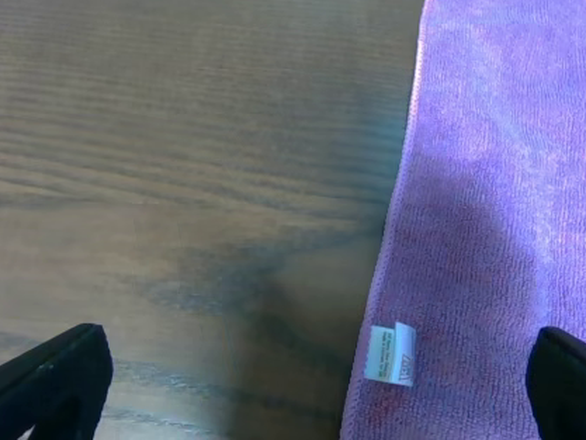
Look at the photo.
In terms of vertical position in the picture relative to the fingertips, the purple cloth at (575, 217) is further up.
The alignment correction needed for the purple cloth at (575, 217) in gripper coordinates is 123 mm right and 34 mm down.
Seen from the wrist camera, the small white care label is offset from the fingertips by 32 mm right.
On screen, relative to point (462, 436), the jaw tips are higher.
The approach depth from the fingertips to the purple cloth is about 115 mm.
